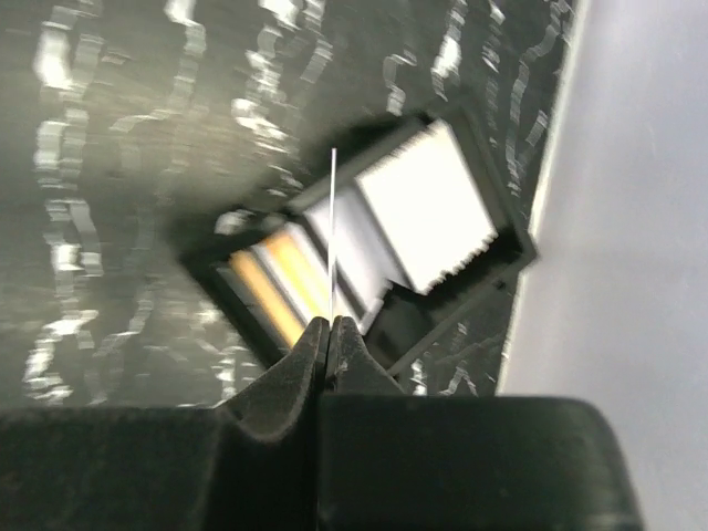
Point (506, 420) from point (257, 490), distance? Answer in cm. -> 2.8 centimetres or so.
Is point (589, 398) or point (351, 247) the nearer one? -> Point (351, 247) is in front.
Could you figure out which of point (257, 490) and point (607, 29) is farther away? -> Point (607, 29) lies farther out.
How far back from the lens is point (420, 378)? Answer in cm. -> That's 38.4 centimetres.
